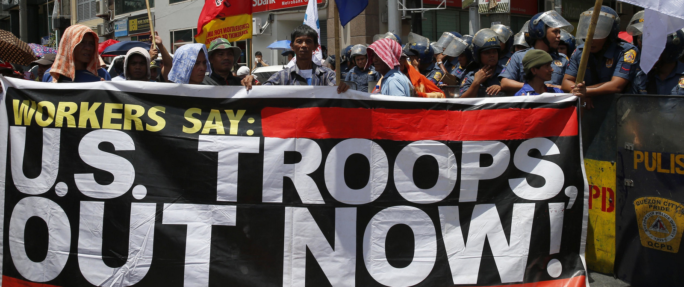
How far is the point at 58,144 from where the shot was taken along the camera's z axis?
3.57 meters

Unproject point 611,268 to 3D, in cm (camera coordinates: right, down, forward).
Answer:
(198, 92, 402)

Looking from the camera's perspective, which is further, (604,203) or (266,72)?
(266,72)

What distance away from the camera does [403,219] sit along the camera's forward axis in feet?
11.4

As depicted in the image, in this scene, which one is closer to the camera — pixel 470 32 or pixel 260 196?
pixel 260 196

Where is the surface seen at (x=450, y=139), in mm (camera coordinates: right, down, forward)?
(705, -28, 3551)

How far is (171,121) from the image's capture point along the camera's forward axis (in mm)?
3562

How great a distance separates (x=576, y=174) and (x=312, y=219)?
68.0 inches

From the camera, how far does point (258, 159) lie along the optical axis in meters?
3.50

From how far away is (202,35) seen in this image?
22.6ft

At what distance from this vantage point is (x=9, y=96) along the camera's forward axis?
3691 millimetres

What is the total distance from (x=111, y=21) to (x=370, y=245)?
90.5 feet

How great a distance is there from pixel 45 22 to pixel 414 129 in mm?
40138

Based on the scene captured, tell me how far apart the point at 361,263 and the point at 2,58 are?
5.15 meters

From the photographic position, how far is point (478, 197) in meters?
3.50

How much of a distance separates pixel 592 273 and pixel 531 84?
1.49 metres

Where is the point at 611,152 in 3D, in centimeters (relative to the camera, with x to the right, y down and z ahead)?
(194, 6, 395)

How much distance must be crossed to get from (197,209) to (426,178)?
1.47 m

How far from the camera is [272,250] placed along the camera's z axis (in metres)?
3.44

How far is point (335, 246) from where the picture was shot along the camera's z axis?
3.44m

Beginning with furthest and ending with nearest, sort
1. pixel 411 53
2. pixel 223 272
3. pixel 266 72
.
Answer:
1. pixel 266 72
2. pixel 411 53
3. pixel 223 272

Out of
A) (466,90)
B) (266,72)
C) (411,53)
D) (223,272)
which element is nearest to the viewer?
(223,272)
